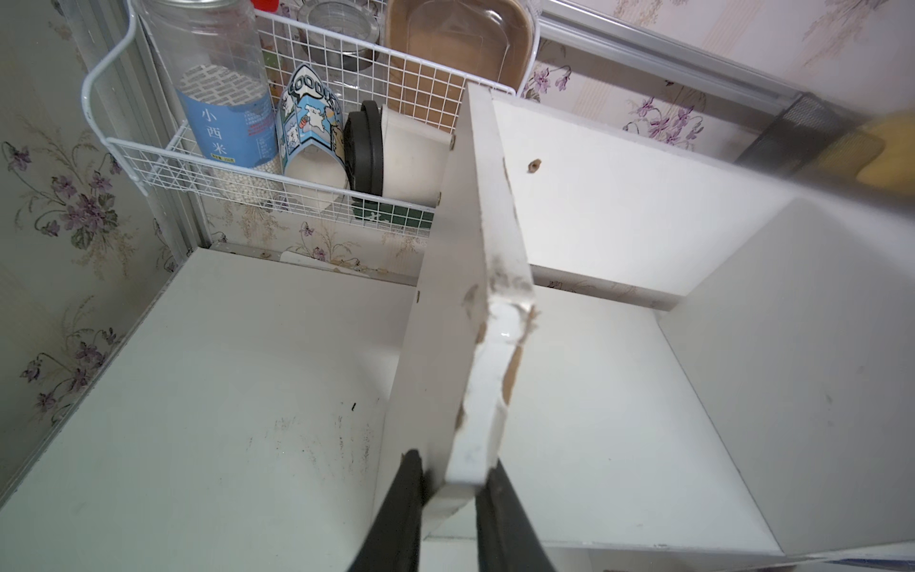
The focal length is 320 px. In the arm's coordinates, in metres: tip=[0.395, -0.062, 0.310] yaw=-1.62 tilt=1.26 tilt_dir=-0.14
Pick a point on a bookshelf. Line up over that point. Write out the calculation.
Bookshelf: at (618, 208)
Where the gripper would land: (453, 463)
Offset right in the picture ≈ 0.085 m
Offset up in the picture ≈ 0.117 m
Picture right, in the arm's axes = (cos(yaw), sin(yaw)) = (cos(-1.62), sin(-1.62)) = (-0.049, -0.999)
Picture up, in the arm's axes = (-sin(yaw), cos(yaw)) = (0.999, -0.049)
Move = offset right · picture right + offset up · picture up = 0.085 · (-0.049, -0.999) + 0.117 · (0.999, -0.049) = (0.113, -0.091) m
Goal = tip + move = (0.395, -0.062) + (0.113, -0.091) = (0.508, -0.153) m
Length of the move = √(0.113² + (-0.091)²) = 0.145 m
Lined up to begin with (within 0.02 m)? 0.145 ≥ 0.02, so no
